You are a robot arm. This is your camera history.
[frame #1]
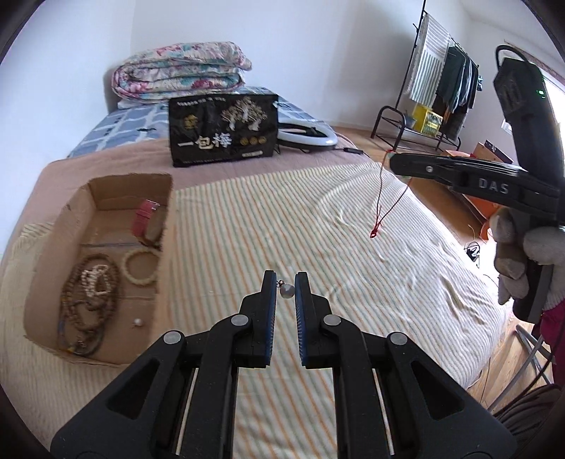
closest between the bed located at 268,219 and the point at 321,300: point at 321,300
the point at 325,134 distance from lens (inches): 25
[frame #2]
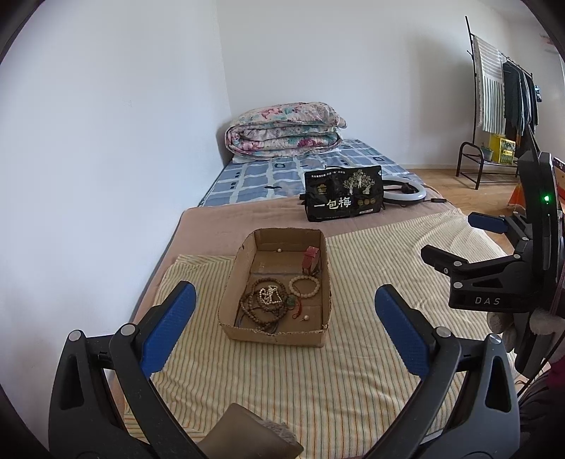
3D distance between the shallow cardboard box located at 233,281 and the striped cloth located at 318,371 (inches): 9
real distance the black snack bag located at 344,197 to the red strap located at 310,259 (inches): 11
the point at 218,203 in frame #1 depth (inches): 13
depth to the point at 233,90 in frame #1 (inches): 40
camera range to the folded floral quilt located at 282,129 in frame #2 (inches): 48
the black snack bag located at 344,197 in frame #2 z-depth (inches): 24
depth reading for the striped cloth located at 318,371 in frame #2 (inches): 11
